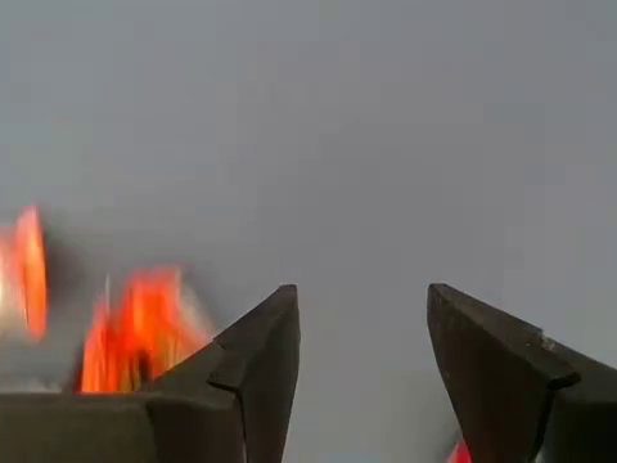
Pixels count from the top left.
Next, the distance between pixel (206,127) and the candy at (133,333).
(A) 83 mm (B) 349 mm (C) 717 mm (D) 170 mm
A

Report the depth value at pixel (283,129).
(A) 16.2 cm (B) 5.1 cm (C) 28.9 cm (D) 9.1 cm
A

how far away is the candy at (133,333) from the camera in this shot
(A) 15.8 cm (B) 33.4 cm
A

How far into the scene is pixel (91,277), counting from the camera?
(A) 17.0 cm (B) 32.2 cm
A

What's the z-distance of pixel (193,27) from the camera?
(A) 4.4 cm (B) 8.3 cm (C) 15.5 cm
C

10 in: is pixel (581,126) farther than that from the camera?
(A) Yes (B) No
B

